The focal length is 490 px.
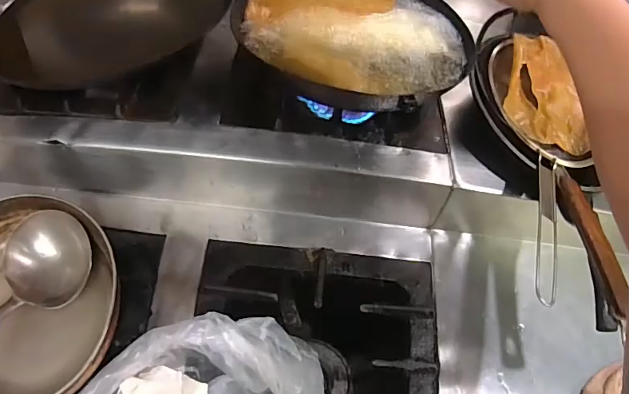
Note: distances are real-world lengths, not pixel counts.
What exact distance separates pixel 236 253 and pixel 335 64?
279mm

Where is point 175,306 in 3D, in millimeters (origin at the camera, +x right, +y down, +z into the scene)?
(-174, 138, 591)

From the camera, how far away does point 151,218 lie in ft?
2.140

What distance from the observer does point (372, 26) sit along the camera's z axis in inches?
25.59

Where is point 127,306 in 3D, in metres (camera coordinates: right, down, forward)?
(-0.232, 0.134, 0.570)

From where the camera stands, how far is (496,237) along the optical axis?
2.346 ft

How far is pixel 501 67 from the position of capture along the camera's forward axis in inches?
27.40

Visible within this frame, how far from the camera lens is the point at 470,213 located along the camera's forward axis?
0.727 metres

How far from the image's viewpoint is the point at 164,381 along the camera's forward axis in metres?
0.512

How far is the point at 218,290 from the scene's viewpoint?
23.70 inches

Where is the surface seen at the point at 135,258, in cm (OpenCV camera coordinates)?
(-23.3, 7.9, 61.1)

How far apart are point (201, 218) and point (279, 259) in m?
0.123

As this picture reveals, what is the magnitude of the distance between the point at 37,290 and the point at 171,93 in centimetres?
32.1

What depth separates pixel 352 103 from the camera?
2.009 feet

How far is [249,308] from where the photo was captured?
669mm
